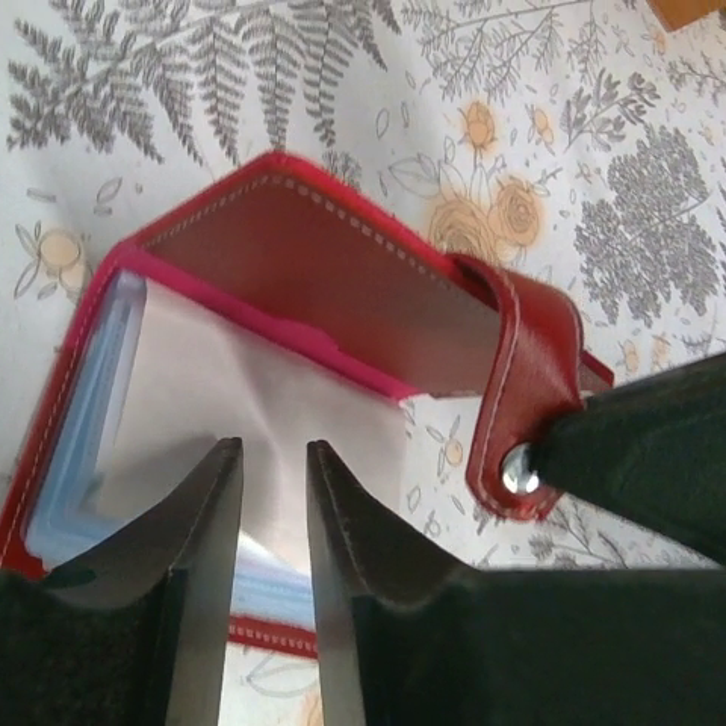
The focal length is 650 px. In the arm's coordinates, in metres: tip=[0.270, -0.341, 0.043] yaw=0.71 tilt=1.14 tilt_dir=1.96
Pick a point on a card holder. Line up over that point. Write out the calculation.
Card holder: at (321, 288)
Where the gripper would land: (245, 453)
Offset right in the image ~ -0.001 m
Offset up in the image ~ 0.034 m
Image right, in the arm's axes = (cos(yaw), sin(yaw)) = (cos(0.71), sin(0.71)) = (0.758, 0.652)
Image up, in the arm's axes = (-sin(yaw), cos(yaw)) = (-0.652, 0.758)
Move = offset right * image right + offset up * image up = -0.001 * (0.758, 0.652) + 0.034 * (-0.652, 0.758) = (-0.023, 0.025) m
Goal = tip + move = (0.270, -0.341) + (-0.023, 0.025) = (0.247, -0.316) m
Distance to move = sqrt((-0.023)**2 + 0.025**2) = 0.034 m
Lined up before moving (within 0.02 m)? 0.034 >= 0.02, so no
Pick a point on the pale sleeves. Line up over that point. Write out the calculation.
Pale sleeves: at (94, 409)
Where the gripper would land: (245, 453)
Offset right in the image ~ -0.038 m
Offset up in the image ~ 0.009 m
Image right, in the arm's axes = (cos(yaw), sin(yaw)) = (cos(0.71), sin(0.71)) = (0.758, 0.652)
Image up, in the arm's axes = (-sin(yaw), cos(yaw)) = (-0.652, 0.758)
Move = offset right * image right + offset up * image up = -0.038 * (0.758, 0.652) + 0.009 * (-0.652, 0.758) = (-0.035, -0.018) m
Goal = tip + move = (0.270, -0.341) + (-0.035, -0.018) = (0.235, -0.359) m
Distance to move = sqrt((-0.035)**2 + (-0.018)**2) = 0.039 m
Lined up before moving (within 0.02 m)? 0.039 >= 0.02, so no
